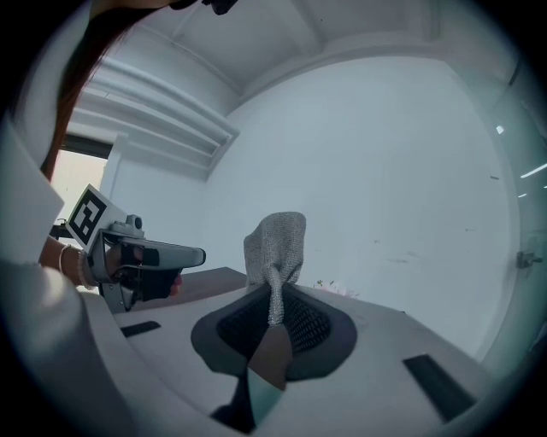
How far off is the spot at (x=254, y=212) from the cloth at (x=276, y=250) in metres? A rough figure will do. Reply in plain English.
Straight line: 0.84 m.
What depth does the camera see the spot at (x=256, y=113) at in metres? A rough figure will do. Reply in plain English.
About 1.11 m.
Distance of the spot at (x=254, y=212) from the lens in metres? A rough figure will do. Reply in plain English.
I'd say 0.94 m.
What's the camera's distance to the cloth at (x=276, y=250) in metres? A rough figure will do. Reply in plain English.
0.12 m from the camera.
Which is farther out, the spot at (x=244, y=126) or the spot at (x=232, y=253)? Reply in plain English.
It would be the spot at (x=244, y=126).
Let me know the depth of the spot at (x=327, y=151). Use metres. A rough figure will do. Reply in plain English.
Close to 0.68 m.
